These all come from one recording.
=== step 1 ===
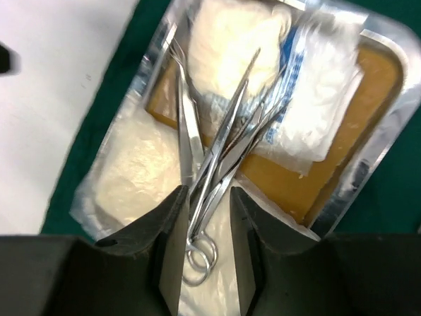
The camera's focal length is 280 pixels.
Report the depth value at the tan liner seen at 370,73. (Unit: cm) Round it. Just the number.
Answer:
18
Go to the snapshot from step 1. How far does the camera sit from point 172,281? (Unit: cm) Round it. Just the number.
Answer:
9
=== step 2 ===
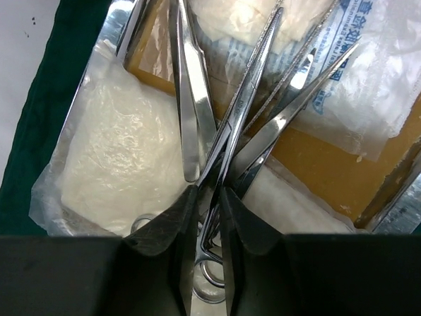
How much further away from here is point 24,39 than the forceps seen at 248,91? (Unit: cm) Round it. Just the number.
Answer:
5
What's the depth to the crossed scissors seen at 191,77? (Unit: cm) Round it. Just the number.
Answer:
14
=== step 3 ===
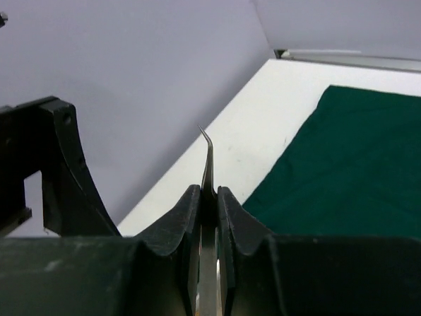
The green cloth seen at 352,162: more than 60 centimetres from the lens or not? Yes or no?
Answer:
no
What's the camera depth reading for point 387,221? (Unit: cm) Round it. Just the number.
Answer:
32
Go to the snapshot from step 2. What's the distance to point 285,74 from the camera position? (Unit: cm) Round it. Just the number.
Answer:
13
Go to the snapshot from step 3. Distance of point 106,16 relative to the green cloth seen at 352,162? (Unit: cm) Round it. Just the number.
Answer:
44
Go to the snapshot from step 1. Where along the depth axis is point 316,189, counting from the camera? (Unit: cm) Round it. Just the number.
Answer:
20
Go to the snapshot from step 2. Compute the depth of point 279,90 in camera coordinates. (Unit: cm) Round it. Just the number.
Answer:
13
